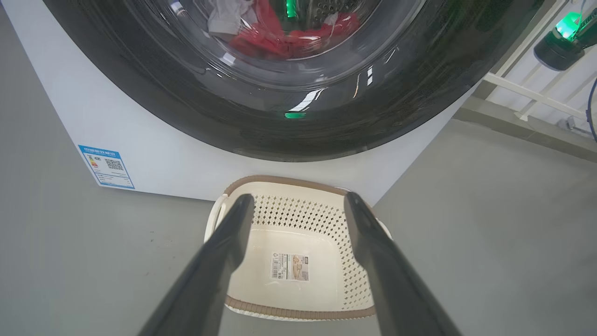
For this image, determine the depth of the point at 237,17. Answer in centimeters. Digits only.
31.9
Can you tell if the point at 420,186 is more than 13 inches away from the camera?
Yes
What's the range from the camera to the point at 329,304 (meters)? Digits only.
0.446
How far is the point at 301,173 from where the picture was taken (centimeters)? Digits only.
43.8
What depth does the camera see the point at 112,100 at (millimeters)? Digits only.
311
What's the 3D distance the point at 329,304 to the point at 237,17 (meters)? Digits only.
0.521
